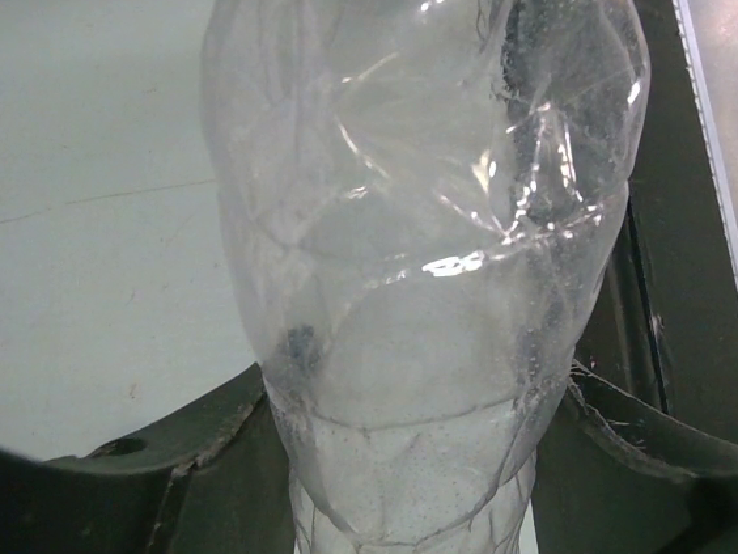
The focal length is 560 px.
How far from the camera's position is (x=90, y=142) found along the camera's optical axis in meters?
0.373

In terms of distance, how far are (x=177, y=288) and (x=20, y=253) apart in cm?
9.8

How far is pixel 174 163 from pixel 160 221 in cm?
3.9

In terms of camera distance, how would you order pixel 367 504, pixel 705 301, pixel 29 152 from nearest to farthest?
pixel 367 504 < pixel 705 301 < pixel 29 152

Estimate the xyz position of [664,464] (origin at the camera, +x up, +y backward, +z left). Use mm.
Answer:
(-20, -58, -32)

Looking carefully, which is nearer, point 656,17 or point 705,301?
point 705,301

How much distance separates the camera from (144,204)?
36.3 centimetres

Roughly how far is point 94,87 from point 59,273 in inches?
4.83

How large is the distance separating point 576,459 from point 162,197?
1.073 ft

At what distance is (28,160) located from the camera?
1.224ft

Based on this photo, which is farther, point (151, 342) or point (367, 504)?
point (151, 342)

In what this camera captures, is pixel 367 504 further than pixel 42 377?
No

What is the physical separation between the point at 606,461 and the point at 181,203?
332 mm

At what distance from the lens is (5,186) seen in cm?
37.1

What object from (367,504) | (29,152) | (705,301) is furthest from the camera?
(29,152)

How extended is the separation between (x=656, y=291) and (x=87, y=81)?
1.268ft

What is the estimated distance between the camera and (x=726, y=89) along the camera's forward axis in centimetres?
35.4

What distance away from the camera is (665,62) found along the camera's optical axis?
35.7 cm

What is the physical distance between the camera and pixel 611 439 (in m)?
0.073

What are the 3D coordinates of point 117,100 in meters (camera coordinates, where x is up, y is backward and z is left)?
(0.114, -0.378, 0.160)

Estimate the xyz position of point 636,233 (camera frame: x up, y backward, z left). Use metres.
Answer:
(0.027, -0.336, -0.168)

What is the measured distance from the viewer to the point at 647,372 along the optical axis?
12.66 inches

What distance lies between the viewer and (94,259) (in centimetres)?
35.8
